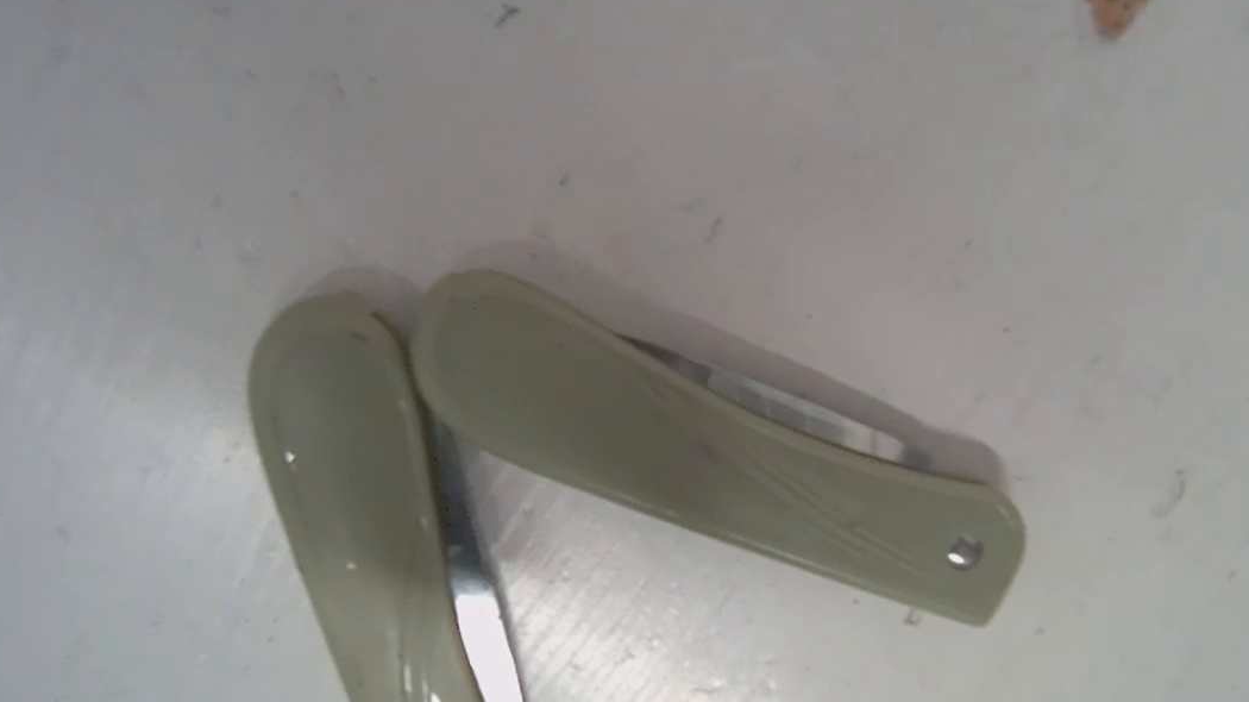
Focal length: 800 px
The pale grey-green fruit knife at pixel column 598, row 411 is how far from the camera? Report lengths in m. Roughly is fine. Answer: About 0.11 m.
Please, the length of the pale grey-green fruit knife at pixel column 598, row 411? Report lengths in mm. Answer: About 103 mm.
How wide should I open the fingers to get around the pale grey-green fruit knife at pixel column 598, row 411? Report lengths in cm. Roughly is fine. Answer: About 2 cm.
